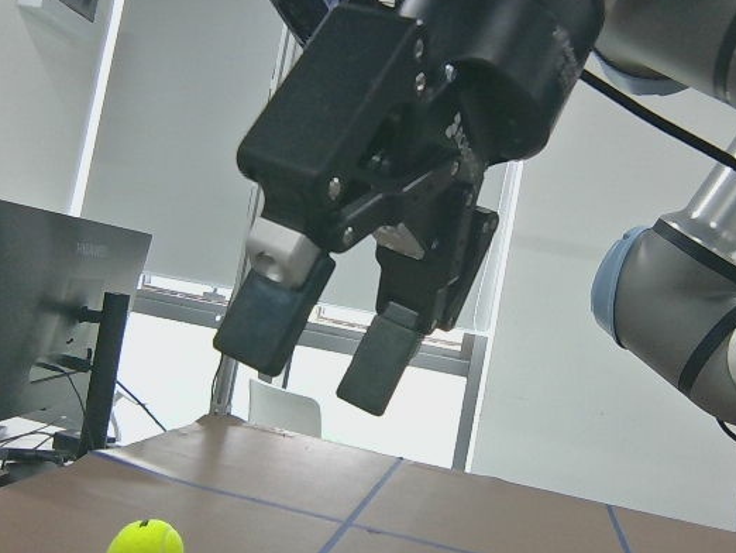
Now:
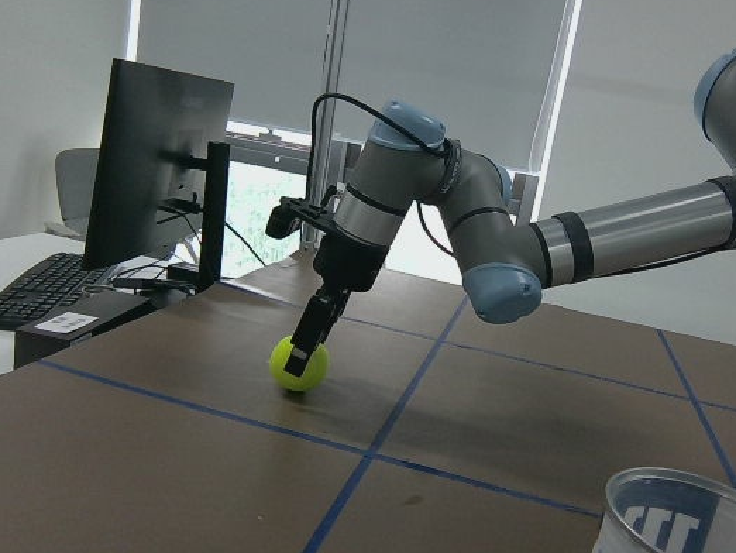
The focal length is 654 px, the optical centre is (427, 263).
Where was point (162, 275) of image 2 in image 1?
[47, 444]
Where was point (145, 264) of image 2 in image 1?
[29, 430]
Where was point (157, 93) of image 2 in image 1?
[44, 239]
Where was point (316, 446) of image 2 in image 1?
out of view
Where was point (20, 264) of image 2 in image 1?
out of view
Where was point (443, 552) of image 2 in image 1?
out of view
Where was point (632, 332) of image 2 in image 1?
[578, 509]
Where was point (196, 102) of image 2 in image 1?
[98, 250]
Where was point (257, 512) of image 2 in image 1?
out of view
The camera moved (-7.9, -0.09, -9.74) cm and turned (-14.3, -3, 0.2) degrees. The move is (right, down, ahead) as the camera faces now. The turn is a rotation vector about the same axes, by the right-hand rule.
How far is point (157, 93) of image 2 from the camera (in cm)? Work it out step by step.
Same point in image 1: (44, 239)
Lens distortion: small
Corrected for the turn = (44, 239) rotated by (14.3, 3, -0.2) degrees = (74, 75)
Disparity in x = 74 - 157 = -83 px
Pixels from centre = 74 - 427 = -353 px
Depth = (focal length × move right - pixels from centre × move ahead) / disparity = (654 × (-7.9) - (-353) × (-9.74)) / (-83) = (-5166.6 - 3438.22) / (-83) = -8604.82 / (-83) = 103.7 cm
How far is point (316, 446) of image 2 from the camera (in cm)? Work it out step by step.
Same point in image 1: out of view, so can't triangulate
Depth by eye ≈ 66.3 cm
